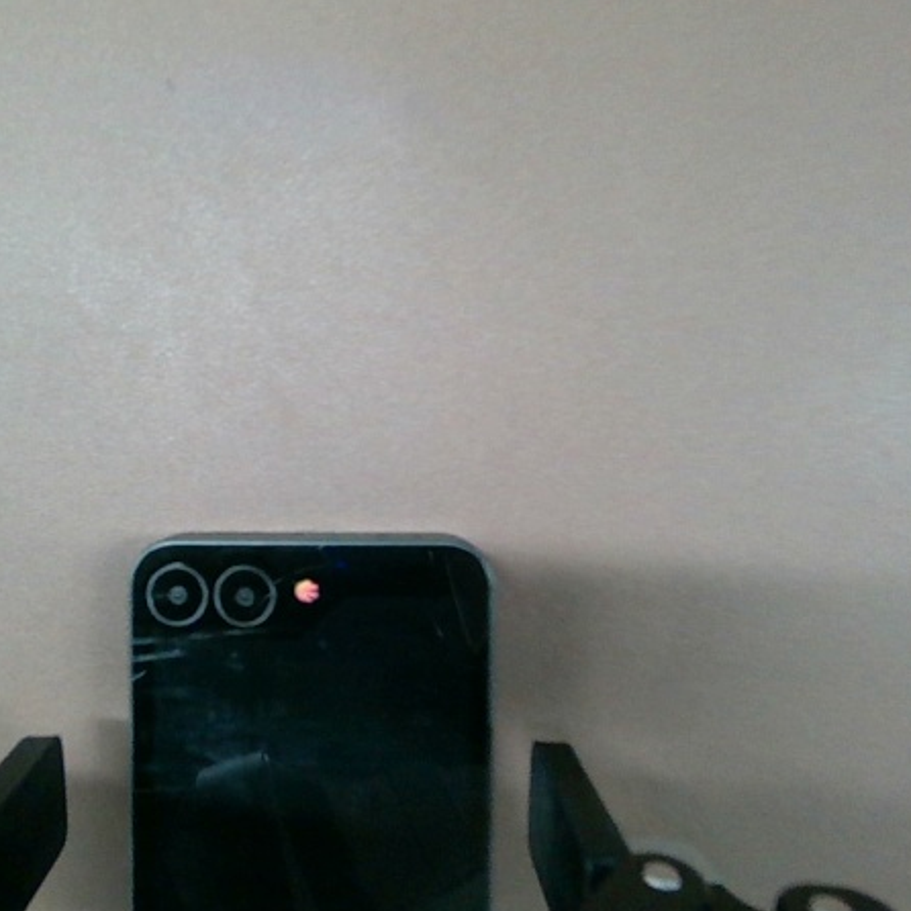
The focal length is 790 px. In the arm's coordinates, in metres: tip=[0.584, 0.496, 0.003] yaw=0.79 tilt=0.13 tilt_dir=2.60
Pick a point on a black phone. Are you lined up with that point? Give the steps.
Black phone: pixel (311, 738)
Where the gripper would land: (304, 760)
Error right in the image ≈ 0.003 m
Error up in the image ≈ 0.008 m
Image right, in the arm's axes = (cos(yaw), sin(yaw)) = (cos(0.79), sin(0.79)) = (0.704, 0.710)
Image up, in the arm's axes = (-sin(yaw), cos(yaw)) = (-0.710, 0.704)
Move = error right · image right + error up · image up = 0.003 · (0.704, 0.710) + 0.008 · (-0.710, 0.704) = (-0.004, 0.008) m
Goal = tip + move = (0.584, 0.496) + (-0.004, 0.008) = (0.580, 0.504) m
Length of the move = √((-0.004)² + 0.008²) = 0.009 m
Lined up (within 0.02 m)? 0.009 < 0.02, so yes
